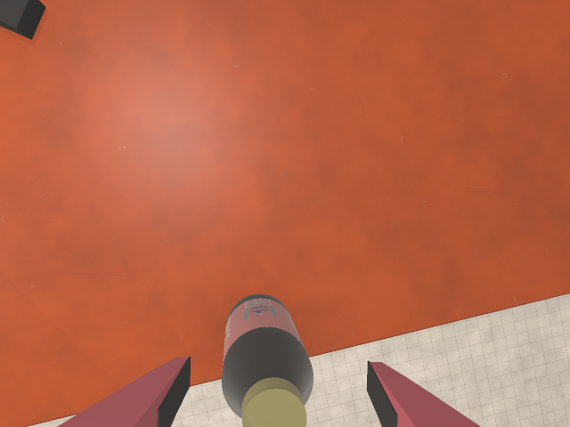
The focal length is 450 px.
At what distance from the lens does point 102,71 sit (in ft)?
1.10

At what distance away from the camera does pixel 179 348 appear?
349mm

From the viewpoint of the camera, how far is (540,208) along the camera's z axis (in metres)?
0.38

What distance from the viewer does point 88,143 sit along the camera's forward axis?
0.34 meters

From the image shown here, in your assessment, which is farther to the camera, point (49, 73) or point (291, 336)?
point (49, 73)

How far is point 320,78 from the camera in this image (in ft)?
1.16

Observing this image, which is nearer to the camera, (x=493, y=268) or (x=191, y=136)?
(x=191, y=136)

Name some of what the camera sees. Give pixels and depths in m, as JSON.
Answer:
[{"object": "bottle", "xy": [265, 365], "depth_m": 0.230}, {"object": "block", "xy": [21, 16], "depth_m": 0.306}]

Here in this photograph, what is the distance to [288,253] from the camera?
355 mm

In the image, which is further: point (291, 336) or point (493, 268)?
point (493, 268)

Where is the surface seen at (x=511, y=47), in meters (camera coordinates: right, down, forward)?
(0.187, -0.137, 0.368)

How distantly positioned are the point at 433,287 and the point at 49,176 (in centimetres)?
31.4

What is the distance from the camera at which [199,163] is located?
0.34 meters

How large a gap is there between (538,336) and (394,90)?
109.8 cm

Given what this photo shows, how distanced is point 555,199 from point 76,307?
398mm

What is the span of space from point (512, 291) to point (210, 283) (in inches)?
9.93

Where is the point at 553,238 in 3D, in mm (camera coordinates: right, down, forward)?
(228, 22, 379)

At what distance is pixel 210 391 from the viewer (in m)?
1.10
